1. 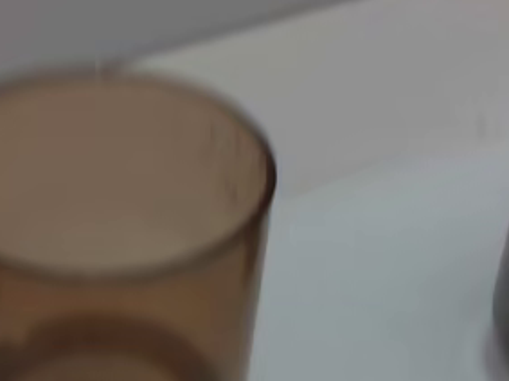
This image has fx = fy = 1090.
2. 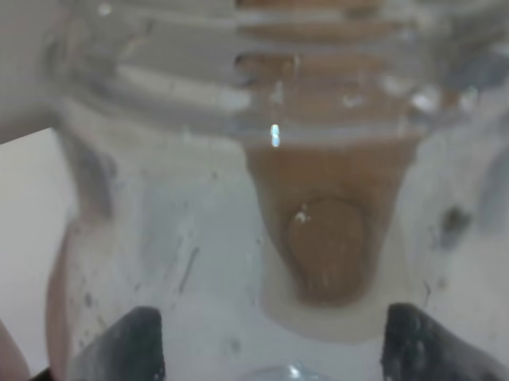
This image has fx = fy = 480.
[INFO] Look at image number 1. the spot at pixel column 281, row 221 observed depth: 37.0 cm
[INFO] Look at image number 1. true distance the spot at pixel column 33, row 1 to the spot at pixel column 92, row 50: 3.9 cm
